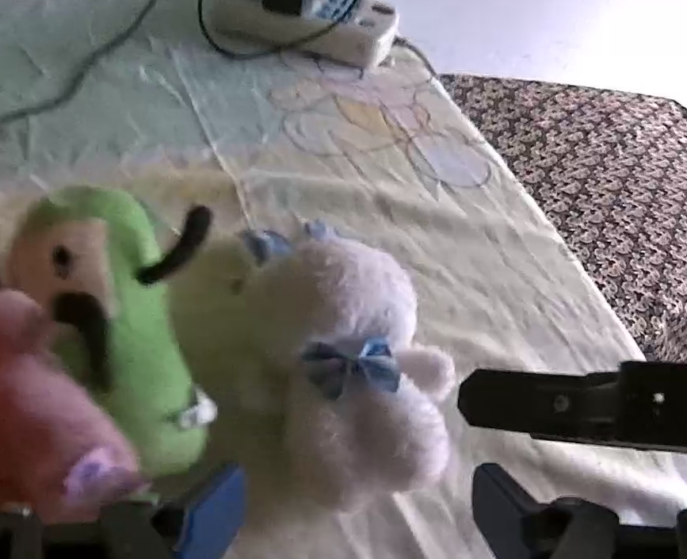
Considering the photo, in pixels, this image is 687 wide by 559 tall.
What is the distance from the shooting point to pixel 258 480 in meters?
0.243

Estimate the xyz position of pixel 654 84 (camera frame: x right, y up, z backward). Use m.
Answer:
(0.587, 0.386, -0.973)

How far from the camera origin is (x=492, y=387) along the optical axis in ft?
0.558

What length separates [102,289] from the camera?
210mm

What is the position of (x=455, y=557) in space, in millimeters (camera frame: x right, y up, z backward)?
(49, -122, -237)

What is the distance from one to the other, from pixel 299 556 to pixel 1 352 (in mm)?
143

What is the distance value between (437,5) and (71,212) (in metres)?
0.623

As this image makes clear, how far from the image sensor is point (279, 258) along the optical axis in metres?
0.250

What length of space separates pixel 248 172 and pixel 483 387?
0.811 ft

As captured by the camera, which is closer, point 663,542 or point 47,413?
point 663,542

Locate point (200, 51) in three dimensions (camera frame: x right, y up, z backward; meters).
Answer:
(-0.123, 0.196, -0.468)

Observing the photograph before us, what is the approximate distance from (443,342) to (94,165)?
0.243 meters

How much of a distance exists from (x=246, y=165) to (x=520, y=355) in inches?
8.27

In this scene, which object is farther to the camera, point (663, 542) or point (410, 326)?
point (410, 326)

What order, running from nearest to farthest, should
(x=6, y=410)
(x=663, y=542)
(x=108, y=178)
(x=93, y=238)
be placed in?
1. (x=663, y=542)
2. (x=6, y=410)
3. (x=93, y=238)
4. (x=108, y=178)

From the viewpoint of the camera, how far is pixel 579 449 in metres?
0.287

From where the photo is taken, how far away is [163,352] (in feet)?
0.710

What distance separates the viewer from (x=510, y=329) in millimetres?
333

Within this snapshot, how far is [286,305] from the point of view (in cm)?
23.9

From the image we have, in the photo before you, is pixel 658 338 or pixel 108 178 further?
pixel 658 338

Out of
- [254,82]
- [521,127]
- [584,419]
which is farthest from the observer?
[521,127]

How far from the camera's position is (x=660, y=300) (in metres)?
0.591

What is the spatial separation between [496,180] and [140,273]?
11.51 inches
